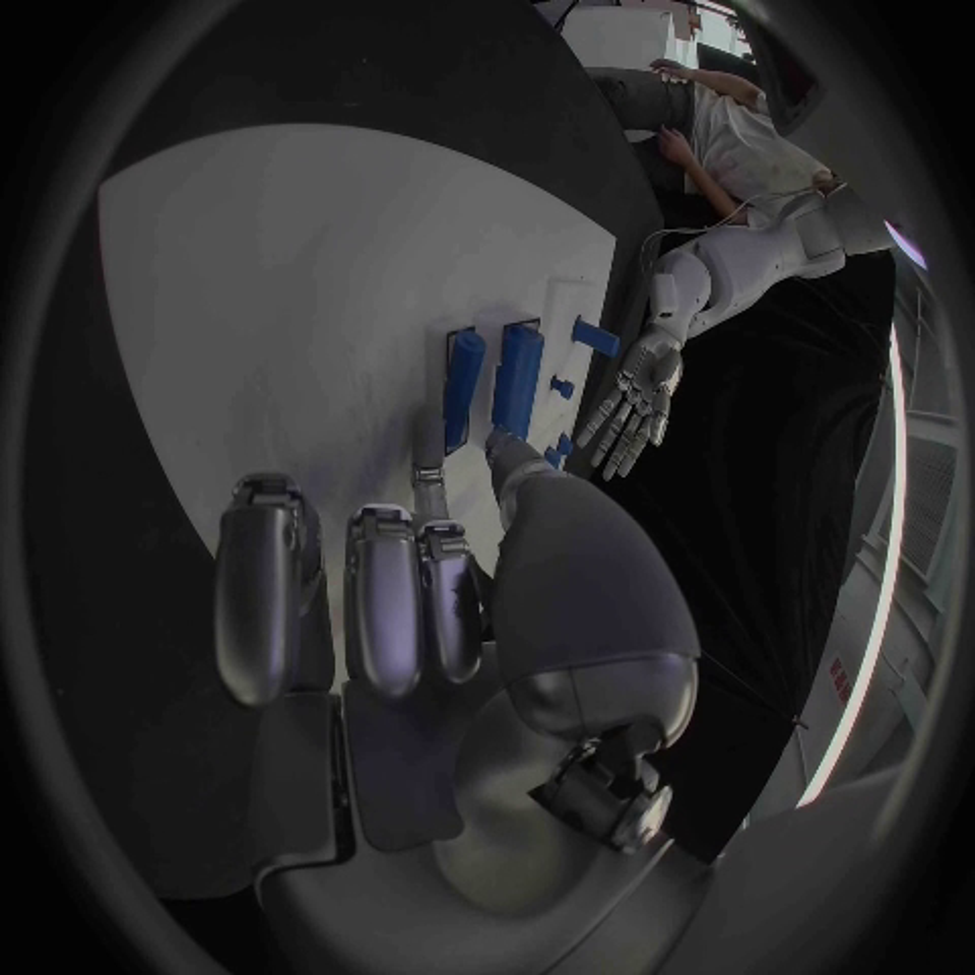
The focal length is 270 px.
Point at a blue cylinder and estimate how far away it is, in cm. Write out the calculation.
Pixel: (516, 380)
Opposite edges: (495, 376), (535, 384)
Apparent span = sqrt((535 - 495)^2 + (384 - 376)^2) = 41 px
Physical span: about 2.4 cm
Depth = focal length * physical span / apparent span = 270 * 2.4 / 41 = 15.8 cm
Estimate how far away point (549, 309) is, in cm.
19.1
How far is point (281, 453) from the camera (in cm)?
8.5
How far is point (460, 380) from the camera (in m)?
0.121
